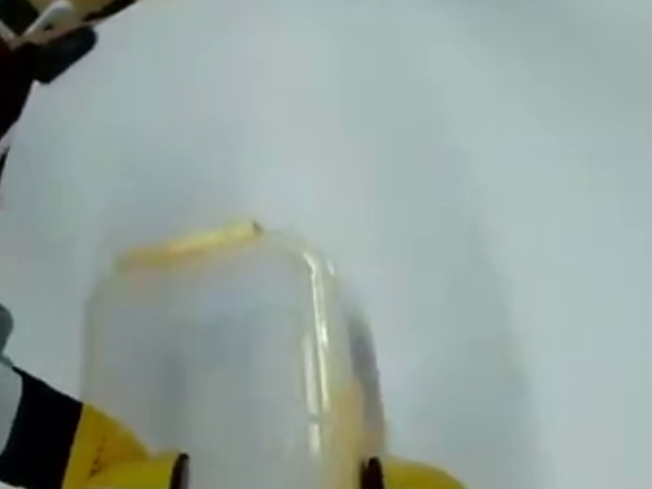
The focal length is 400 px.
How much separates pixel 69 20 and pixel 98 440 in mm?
1098

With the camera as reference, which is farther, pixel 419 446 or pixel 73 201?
pixel 73 201

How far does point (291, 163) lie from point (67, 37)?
0.40 meters

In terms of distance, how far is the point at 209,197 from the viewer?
0.793 ft

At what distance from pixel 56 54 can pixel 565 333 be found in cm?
56.5

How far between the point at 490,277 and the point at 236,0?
1.115ft

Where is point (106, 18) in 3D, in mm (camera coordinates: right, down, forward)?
(-476, -539, 725)

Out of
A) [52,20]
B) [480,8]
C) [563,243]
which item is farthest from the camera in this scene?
[52,20]

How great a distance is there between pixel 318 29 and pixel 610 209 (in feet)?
0.79

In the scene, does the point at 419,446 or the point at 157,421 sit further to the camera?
the point at 157,421

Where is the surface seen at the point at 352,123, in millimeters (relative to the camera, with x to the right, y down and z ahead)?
(18, -74, 240)

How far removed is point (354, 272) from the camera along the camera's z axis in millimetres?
201

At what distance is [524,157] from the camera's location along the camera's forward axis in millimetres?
206

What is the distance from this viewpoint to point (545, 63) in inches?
9.03

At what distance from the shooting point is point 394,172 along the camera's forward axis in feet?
0.72

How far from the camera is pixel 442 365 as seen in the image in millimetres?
174

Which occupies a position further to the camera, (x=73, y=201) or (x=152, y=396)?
(x=73, y=201)

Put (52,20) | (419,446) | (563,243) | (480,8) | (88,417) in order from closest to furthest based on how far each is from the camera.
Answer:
(88,417) < (419,446) < (563,243) < (480,8) < (52,20)

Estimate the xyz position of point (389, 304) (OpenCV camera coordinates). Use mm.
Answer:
(30, 28, 191)

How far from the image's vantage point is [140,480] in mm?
78

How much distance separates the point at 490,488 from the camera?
0.477 ft

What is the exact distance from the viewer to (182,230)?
238 mm
